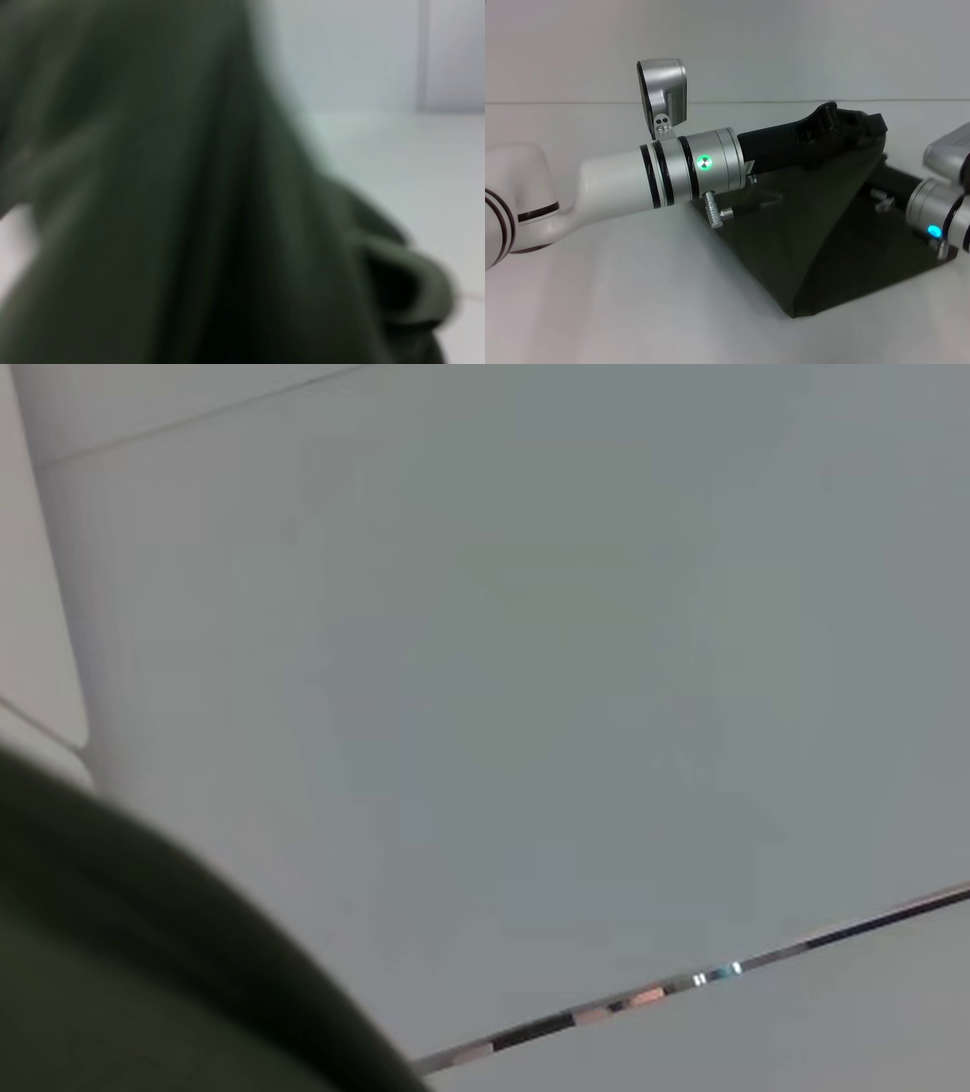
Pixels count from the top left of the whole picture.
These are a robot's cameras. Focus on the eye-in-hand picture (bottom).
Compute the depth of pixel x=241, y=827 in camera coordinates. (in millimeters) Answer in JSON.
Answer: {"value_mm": 724}
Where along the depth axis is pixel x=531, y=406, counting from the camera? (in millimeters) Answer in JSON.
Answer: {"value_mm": 758}
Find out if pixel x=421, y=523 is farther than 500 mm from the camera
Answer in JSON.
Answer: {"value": true}
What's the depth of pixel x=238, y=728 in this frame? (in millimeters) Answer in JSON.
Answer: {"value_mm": 737}
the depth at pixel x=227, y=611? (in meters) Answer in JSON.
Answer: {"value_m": 0.75}
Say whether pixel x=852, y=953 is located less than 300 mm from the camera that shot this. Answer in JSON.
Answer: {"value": false}
